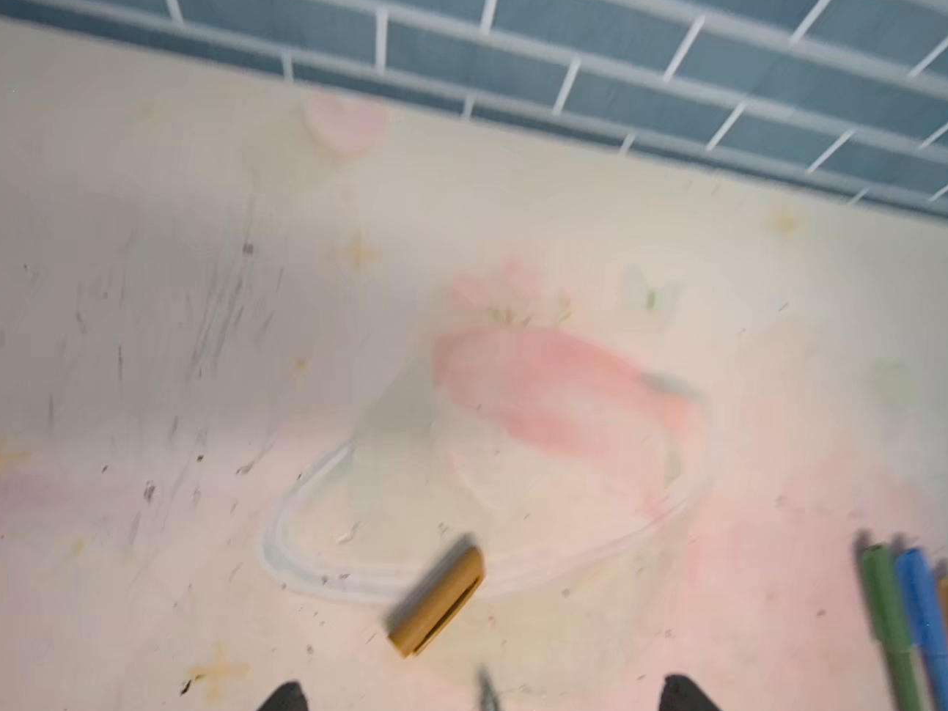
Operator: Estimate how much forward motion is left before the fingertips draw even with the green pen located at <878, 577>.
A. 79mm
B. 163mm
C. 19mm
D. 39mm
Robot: B
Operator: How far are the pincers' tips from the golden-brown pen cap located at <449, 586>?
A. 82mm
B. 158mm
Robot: B
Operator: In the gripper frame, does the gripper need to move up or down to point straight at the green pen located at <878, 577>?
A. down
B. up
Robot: A
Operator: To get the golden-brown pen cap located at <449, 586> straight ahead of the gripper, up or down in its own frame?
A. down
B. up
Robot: A
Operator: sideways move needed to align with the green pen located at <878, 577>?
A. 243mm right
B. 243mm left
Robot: A
